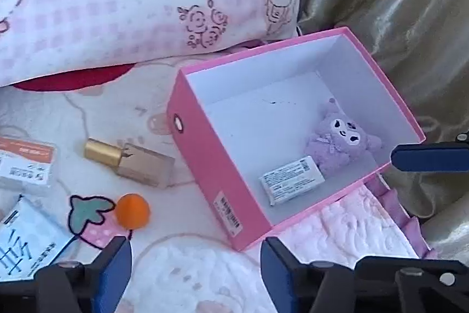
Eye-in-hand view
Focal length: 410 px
is the orange ball at [131, 209] over 80 millimetres wide
Reply YES or NO.
Answer: NO
Estimate the real-world distance between the purple plush toy at [338, 142] and the small white packet at [28, 241]. No need to be exact.
Answer: 428 millimetres
How far into the scene is the pink box at [243, 112], counting from the camera? No need to be exact.
Answer: 586 millimetres
Distance from the orange ball at [131, 209] to the pink box at [243, 112]? No need to be exact.
Answer: 229 millimetres
closer to camera: the orange ball at [131, 209] or the purple plush toy at [338, 142]?
Answer: The orange ball
